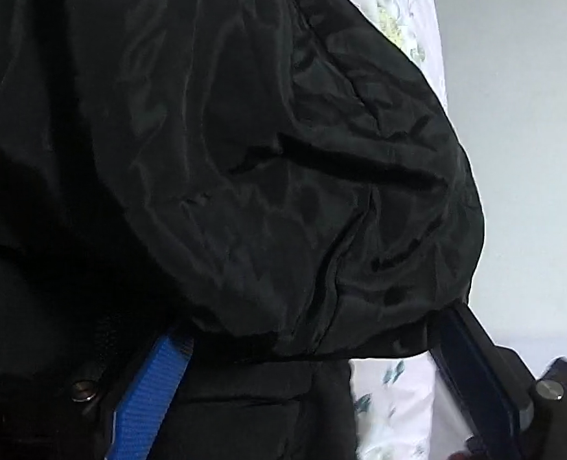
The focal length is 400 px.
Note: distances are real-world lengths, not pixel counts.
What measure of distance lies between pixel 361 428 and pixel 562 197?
1047 mm

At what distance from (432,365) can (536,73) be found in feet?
3.798

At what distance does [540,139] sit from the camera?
1092mm

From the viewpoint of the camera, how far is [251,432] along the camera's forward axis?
0.239 metres

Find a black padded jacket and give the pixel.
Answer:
[115,87]

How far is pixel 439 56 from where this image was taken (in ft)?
2.048

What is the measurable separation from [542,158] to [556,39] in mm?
497

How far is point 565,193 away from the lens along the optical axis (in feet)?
3.345

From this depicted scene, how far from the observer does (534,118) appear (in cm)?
111.1

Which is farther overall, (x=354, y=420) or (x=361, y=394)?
(x=361, y=394)

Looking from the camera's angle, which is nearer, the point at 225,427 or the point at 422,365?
the point at 225,427

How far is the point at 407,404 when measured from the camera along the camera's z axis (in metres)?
0.485

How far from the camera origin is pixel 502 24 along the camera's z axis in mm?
1219

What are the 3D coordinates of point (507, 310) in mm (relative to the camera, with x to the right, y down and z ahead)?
(677, 259, 1070)

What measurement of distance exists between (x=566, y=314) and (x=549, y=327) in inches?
2.58

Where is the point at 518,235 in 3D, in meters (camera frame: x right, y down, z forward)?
(0.728, 0.029, 1.093)

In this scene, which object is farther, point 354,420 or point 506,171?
point 506,171

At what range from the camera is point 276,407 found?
0.259 m
